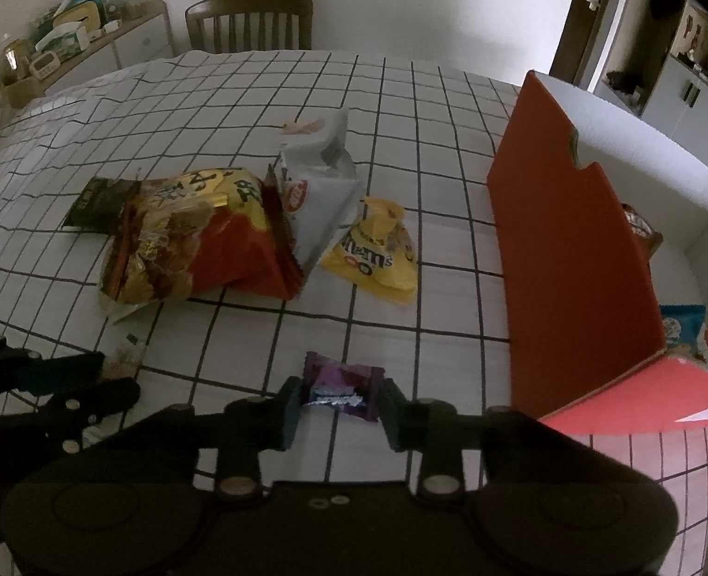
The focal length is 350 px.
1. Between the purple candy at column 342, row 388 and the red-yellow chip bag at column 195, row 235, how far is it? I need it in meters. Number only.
0.101
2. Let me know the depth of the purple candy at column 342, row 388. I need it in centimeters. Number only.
16.0
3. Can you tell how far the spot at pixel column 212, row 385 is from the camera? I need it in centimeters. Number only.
16.3
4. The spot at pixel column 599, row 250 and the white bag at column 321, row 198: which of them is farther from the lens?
white bag at column 321, row 198
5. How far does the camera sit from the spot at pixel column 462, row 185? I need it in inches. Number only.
10.2
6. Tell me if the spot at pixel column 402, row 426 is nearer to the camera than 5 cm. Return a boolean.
False
